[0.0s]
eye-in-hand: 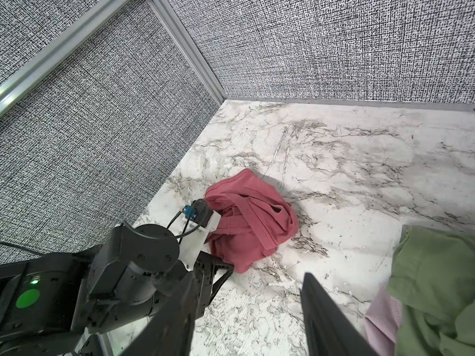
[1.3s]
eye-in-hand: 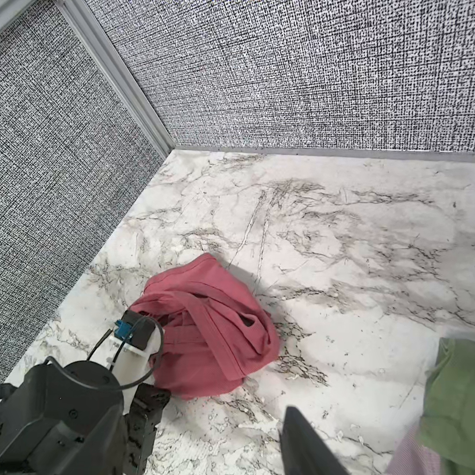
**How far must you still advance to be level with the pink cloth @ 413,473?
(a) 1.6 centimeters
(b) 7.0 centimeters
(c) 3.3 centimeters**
(b) 7.0 centimeters

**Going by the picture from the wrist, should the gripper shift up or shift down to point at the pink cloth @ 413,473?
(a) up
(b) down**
(b) down

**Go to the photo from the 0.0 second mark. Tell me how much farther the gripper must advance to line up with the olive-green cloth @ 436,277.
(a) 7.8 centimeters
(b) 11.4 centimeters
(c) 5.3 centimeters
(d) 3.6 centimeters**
(a) 7.8 centimeters

